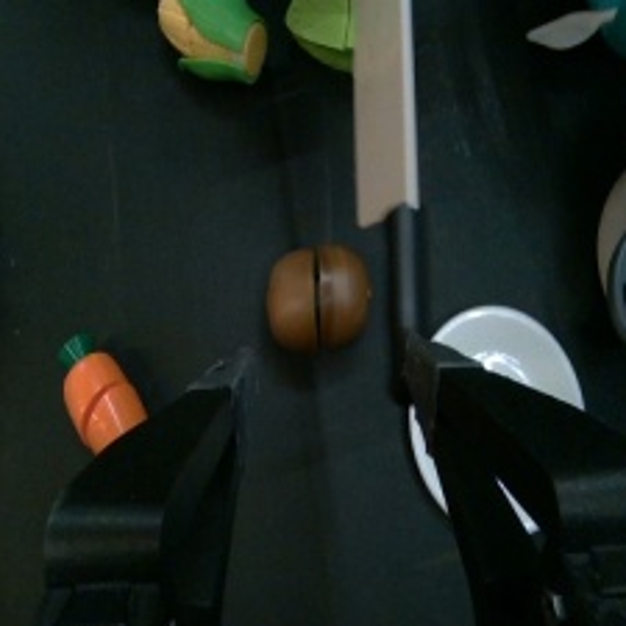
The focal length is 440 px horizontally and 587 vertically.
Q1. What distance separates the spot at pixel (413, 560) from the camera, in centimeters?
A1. 26.1

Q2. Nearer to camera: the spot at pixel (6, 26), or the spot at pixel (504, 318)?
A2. spot at pixel (504, 318)

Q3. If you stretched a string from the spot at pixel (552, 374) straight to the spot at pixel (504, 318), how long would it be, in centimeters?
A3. 3.8

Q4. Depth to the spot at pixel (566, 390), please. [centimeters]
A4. 27.1

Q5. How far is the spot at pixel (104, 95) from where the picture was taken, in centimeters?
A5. 33.0

